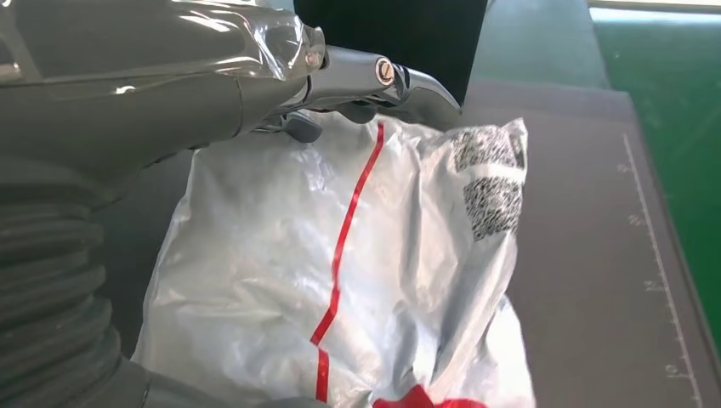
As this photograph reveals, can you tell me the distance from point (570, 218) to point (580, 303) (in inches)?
2.39

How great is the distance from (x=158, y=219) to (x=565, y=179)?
29.1 cm

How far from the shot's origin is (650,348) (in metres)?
0.196

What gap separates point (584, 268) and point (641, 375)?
6.2cm

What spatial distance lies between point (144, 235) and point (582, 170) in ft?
1.037

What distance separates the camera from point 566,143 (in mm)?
290

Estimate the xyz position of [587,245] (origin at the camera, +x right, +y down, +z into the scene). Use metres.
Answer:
(0.144, 0.024, 0.233)

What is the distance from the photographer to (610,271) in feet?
0.729

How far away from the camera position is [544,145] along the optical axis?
0.287m

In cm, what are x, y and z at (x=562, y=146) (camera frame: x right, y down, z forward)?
(15.7, -4.8, 28.7)

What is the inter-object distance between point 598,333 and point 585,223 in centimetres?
7.5

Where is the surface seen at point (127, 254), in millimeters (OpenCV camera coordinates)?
(-153, 31, 237)

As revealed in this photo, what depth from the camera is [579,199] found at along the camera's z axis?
0.835 feet

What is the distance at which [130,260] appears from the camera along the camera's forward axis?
0.234m

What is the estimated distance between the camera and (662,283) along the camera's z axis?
0.718 ft

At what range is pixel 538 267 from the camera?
223 millimetres

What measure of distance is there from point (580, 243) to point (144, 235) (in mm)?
287

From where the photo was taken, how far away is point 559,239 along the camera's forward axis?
0.235 m
